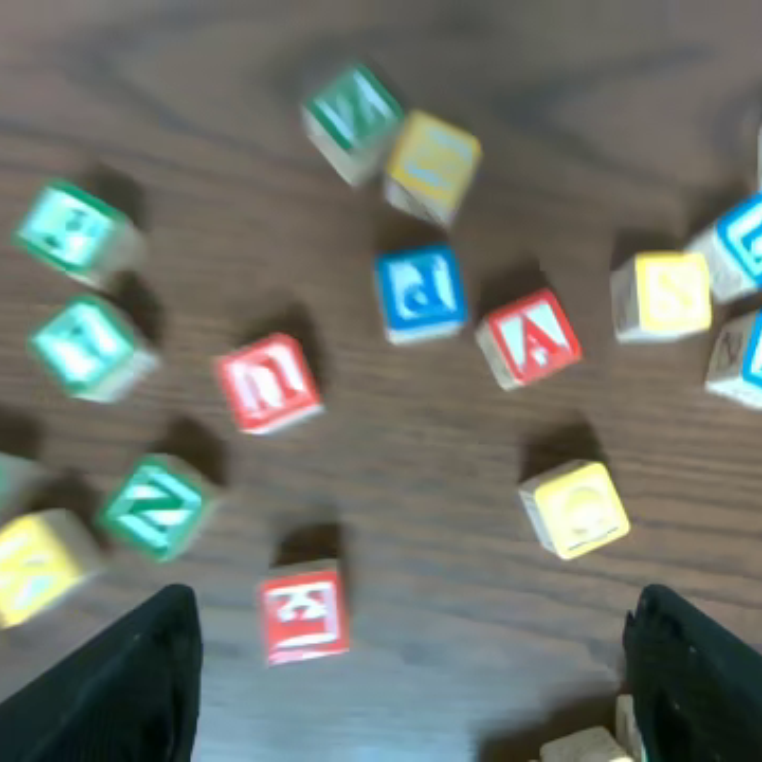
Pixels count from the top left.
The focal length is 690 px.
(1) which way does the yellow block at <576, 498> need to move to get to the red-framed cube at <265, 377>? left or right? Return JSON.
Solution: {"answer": "left"}
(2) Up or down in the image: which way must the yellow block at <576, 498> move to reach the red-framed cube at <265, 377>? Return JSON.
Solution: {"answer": "up"}
